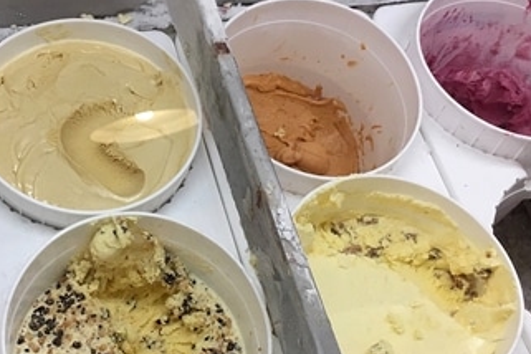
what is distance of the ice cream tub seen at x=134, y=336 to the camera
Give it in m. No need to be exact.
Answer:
1.3 m
